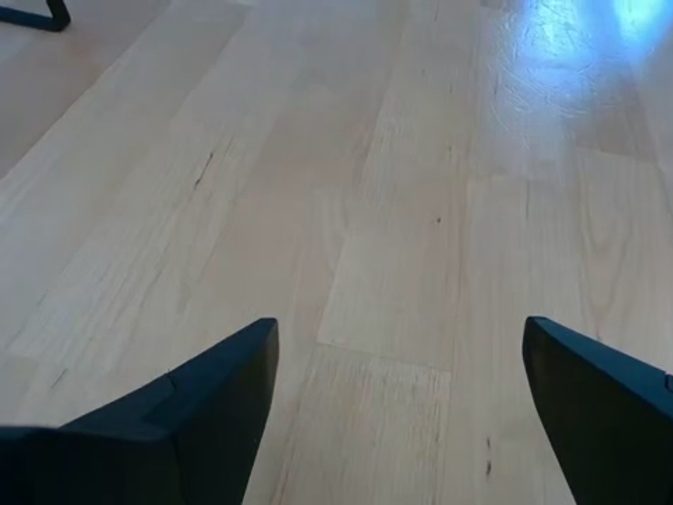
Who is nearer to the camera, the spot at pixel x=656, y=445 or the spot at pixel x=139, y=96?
The spot at pixel x=656, y=445
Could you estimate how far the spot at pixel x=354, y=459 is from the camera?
0.134 m
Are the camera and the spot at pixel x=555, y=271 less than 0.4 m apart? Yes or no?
Yes
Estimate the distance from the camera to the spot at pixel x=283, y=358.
0.152 m
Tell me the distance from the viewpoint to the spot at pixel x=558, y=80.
0.260 m
